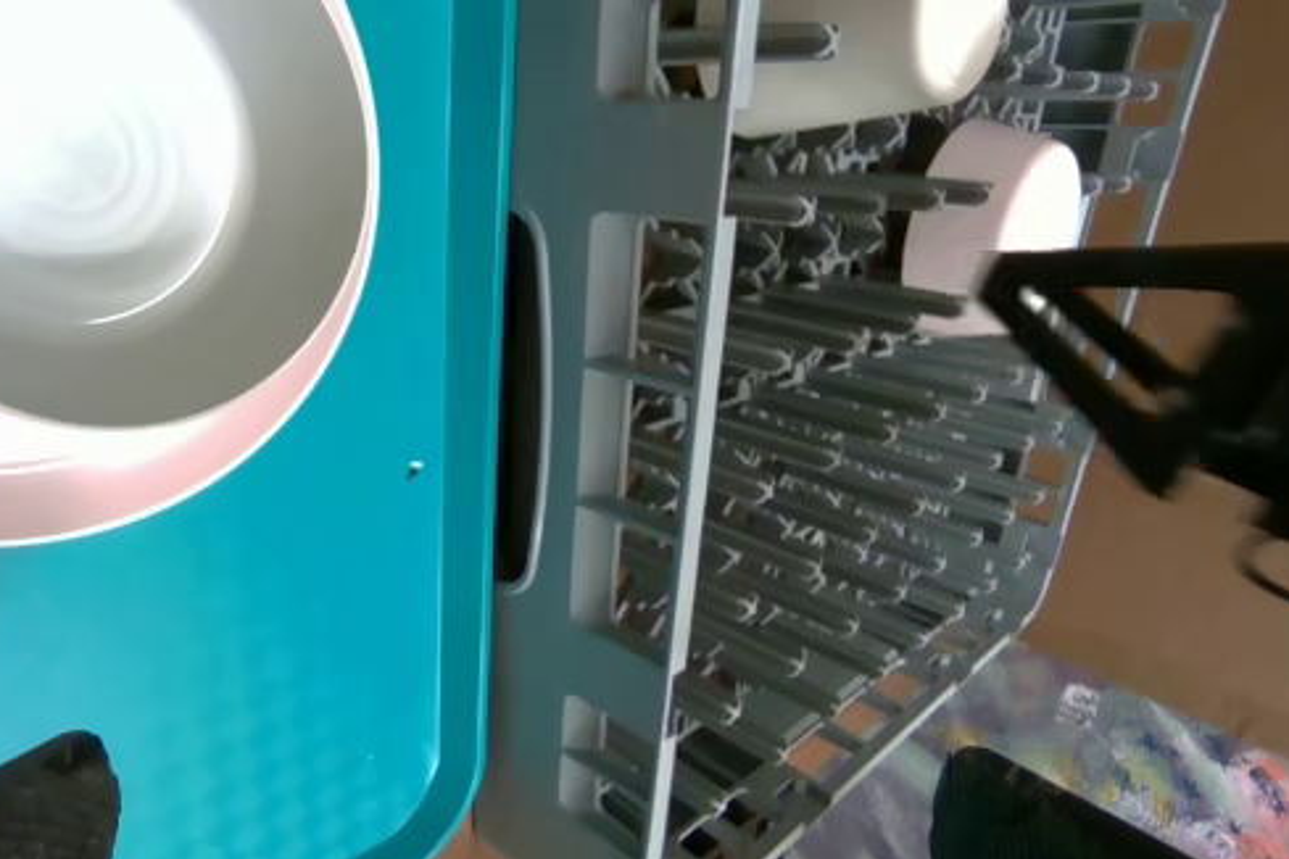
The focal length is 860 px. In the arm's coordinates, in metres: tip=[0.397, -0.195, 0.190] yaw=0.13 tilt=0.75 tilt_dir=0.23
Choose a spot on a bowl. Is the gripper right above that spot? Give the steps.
Bowl: at (54, 185)
Spot straight below the gripper: (82, 437)
Offset right in the picture ~ 0.014 m (as if seen from straight overhead; perspective puts the point's pixel left of the landing spot)
Offset up in the picture ~ 0.054 m
Picture right, in the arm's axes = (cos(yaw), sin(yaw)) = (cos(0.13), sin(0.13)) = (0.992, 0.130)
Picture up, in the arm's axes = (-sin(yaw), cos(yaw)) = (-0.130, 0.992)
Move = offset right * picture right + offset up * picture up = 0.014 * (0.992, 0.130) + 0.054 * (-0.130, 0.992) = (0.007, 0.055) m
Target = tip + move = (0.397, -0.195) + (0.007, 0.055) = (0.404, -0.140) m
Length of the move = sqrt(0.007**2 + 0.055**2) = 0.055 m
Lined up (within 0.02 m)? 0.055 >= 0.02, so no
